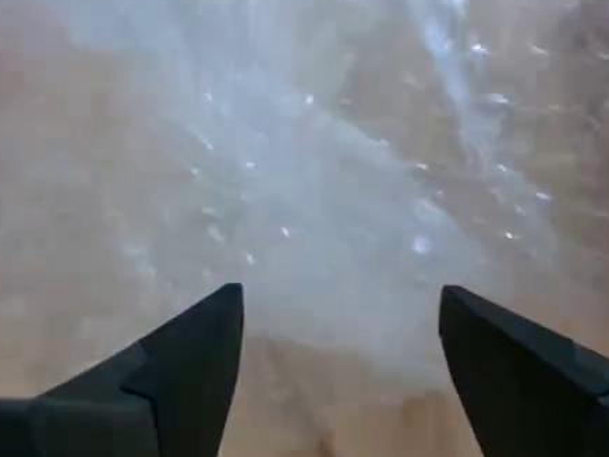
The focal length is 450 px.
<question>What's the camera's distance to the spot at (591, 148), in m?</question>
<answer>0.212 m</answer>
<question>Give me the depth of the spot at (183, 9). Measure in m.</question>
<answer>0.220 m</answer>
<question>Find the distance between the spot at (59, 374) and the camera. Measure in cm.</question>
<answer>18.5 cm</answer>
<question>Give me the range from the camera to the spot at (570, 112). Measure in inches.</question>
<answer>8.5 in</answer>
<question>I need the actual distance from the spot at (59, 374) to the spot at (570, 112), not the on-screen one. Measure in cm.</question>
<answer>25.9 cm</answer>
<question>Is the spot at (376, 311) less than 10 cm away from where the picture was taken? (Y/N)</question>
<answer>N</answer>
